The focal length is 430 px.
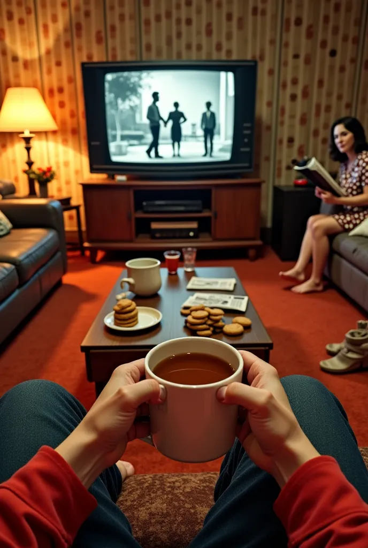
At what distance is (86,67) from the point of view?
11.0 feet

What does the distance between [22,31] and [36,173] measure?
4.17 ft

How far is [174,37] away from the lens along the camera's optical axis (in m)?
3.62

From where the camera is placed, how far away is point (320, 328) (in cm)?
233

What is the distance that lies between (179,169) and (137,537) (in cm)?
315

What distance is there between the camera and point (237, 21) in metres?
3.59

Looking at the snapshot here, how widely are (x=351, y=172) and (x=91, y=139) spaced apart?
2.07 m

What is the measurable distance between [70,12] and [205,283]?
9.60 feet

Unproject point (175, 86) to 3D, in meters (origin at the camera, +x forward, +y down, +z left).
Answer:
(3.45, -1.52, 0.07)

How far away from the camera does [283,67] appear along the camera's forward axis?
369cm

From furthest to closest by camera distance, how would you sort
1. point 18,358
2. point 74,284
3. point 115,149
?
point 115,149
point 74,284
point 18,358

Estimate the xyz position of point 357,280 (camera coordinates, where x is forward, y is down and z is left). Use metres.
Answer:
(2.47, 0.04, -1.00)

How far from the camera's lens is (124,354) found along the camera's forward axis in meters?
1.43

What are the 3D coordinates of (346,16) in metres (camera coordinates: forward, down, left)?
(3.57, -2.16, -1.36)

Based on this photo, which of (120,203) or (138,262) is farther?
(120,203)

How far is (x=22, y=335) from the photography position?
7.48 ft

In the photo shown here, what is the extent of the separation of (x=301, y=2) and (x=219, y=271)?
275 centimetres

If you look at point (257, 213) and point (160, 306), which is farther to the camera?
point (257, 213)

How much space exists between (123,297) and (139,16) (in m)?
2.92

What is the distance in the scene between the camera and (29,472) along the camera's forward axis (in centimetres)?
46

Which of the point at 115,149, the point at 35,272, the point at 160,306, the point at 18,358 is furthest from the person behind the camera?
the point at 115,149

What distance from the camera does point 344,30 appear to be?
3.60 meters

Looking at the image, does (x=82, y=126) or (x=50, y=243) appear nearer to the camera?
(x=50, y=243)
